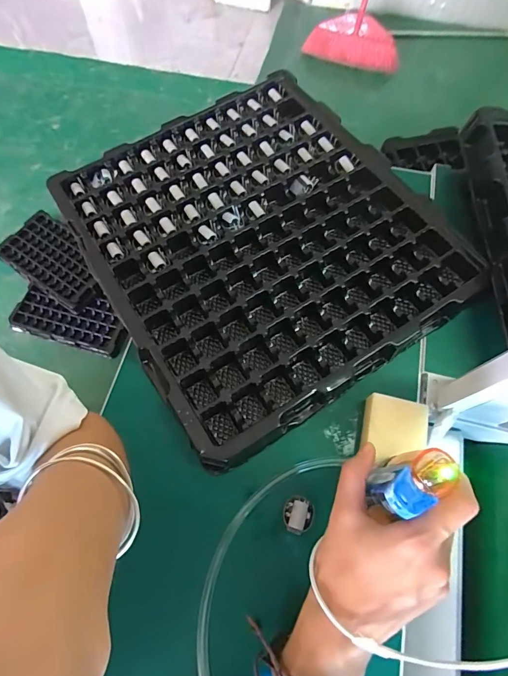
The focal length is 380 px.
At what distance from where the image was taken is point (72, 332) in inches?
46.61

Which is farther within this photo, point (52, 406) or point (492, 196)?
point (492, 196)

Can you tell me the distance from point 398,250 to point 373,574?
1.005ft

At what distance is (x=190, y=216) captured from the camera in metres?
0.437

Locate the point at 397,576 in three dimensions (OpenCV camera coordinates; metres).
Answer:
(0.089, 0.148, 0.243)

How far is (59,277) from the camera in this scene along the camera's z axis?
48.24 inches

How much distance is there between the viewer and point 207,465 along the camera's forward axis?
13.26 inches

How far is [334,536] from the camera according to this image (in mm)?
268

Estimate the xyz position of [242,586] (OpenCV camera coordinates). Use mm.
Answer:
(-10, 204, 315)

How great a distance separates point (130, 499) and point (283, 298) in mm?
270

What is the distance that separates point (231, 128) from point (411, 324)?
0.332 meters

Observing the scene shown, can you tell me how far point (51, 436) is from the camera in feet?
0.751

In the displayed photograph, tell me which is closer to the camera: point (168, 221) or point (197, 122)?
point (168, 221)

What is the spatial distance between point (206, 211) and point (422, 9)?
216.6 centimetres

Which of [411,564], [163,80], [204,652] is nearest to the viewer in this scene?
[411,564]

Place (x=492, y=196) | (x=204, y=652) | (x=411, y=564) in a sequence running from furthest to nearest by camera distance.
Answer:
(x=492, y=196)
(x=204, y=652)
(x=411, y=564)

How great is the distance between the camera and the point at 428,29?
1.834m

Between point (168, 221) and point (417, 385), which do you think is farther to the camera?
point (168, 221)

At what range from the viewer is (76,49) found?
1928 mm

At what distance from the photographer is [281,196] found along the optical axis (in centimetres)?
44.4

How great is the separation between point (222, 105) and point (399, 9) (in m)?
1.959

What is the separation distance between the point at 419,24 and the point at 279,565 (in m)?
2.430

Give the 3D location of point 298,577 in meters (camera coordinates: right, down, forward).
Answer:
(0.036, 0.194, 0.313)
